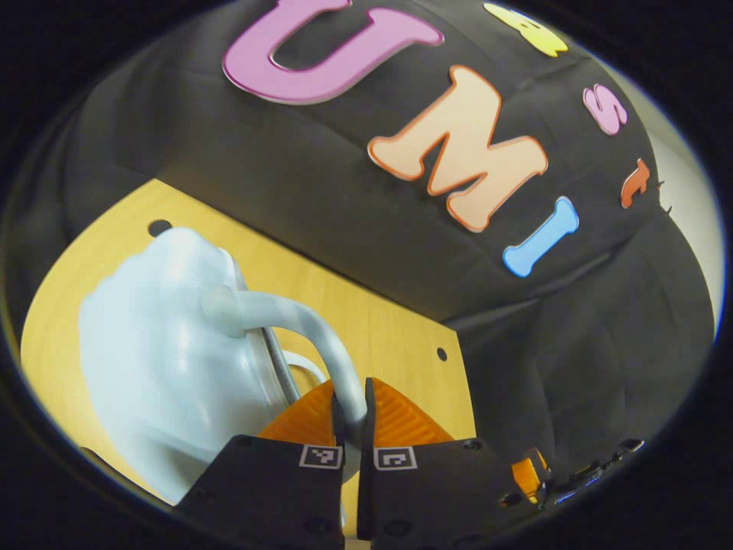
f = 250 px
Q: What's the range from the camera to the spot at (531, 179)? A rough figure will do.
A: 42 centimeters
Q: What's the camera depth reading for the spot at (320, 375)? A rough figure will do.
A: 39 centimeters
Q: Measure the spot at (416, 302) to the spot at (526, 161), straight line. A rough figure will do.
A: 53 centimeters
Q: Check if the spot at (416, 302) is closer to camera than the spot at (544, 157). Reply YES or NO.
A: NO
